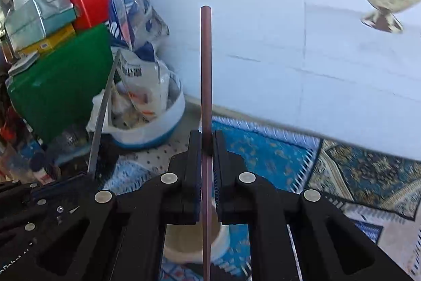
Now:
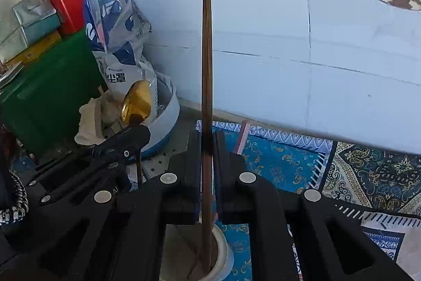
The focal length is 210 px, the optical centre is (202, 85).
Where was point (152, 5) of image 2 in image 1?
[168, 9]
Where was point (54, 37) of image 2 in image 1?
[69, 29]
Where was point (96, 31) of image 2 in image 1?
[120, 29]
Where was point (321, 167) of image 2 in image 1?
[309, 162]
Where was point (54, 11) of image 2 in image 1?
[71, 5]
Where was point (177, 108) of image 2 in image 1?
[183, 103]
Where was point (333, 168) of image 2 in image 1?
[319, 163]
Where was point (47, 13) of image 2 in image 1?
[65, 7]
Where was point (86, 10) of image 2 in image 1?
[111, 10]
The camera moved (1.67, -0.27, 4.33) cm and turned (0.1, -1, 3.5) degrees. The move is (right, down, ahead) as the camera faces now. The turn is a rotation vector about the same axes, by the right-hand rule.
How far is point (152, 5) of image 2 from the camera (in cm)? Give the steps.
Match in image 1: (168, 9)
Lens distortion: too large to triangulate
Estimated depth ≈ 31.2 cm
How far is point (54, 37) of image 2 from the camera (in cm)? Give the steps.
Match in image 1: (69, 29)
Lens distortion: too large to triangulate
Estimated depth ≈ 39.8 cm
